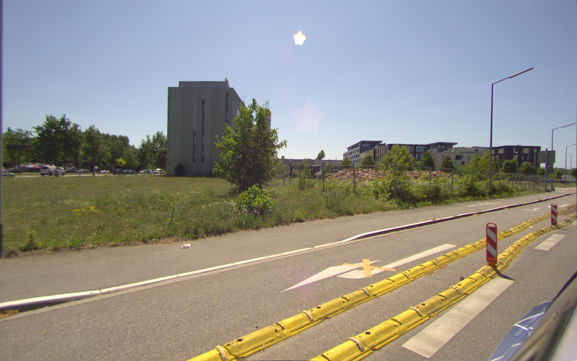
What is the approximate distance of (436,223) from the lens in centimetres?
995

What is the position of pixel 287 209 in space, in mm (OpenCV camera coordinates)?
(81, 1019, 9811)

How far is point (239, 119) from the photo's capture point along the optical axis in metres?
16.8

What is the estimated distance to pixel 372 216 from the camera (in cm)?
1077

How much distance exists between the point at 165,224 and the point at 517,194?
29.9m

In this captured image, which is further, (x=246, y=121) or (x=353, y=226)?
(x=246, y=121)

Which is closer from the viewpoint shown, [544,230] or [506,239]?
[506,239]

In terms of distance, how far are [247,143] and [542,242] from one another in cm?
1397

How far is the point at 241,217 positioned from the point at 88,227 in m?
3.58

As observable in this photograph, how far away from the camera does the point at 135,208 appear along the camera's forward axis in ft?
33.4

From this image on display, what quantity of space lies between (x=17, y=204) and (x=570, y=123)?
2227 inches

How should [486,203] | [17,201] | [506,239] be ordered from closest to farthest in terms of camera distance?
[506,239], [17,201], [486,203]

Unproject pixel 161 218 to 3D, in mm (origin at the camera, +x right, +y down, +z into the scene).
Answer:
(-3328, 1086, 8083)

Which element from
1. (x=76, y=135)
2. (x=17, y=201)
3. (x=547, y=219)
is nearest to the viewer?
(x=547, y=219)

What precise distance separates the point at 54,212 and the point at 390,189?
1346cm

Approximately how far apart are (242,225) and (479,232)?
662 cm

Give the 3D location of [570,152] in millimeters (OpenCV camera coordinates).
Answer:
(58168, -4748, 60762)

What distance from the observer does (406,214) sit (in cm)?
1132

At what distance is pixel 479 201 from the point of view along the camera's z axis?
18.5m

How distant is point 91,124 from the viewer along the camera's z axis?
61261mm

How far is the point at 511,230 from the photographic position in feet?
27.4

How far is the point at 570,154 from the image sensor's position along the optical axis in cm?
6085
